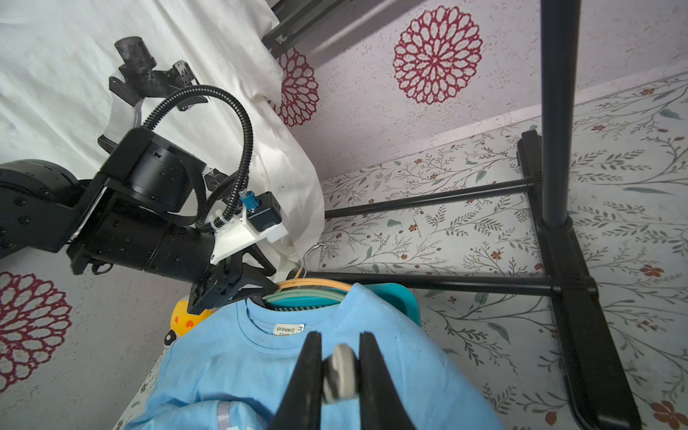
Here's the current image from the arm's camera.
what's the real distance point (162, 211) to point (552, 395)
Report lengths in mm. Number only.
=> 412
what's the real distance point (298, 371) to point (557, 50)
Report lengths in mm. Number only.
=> 262
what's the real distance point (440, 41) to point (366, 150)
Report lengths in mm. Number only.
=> 290
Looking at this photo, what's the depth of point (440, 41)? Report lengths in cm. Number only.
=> 47.3
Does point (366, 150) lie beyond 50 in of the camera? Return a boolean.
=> false
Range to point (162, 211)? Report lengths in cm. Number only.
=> 23.5
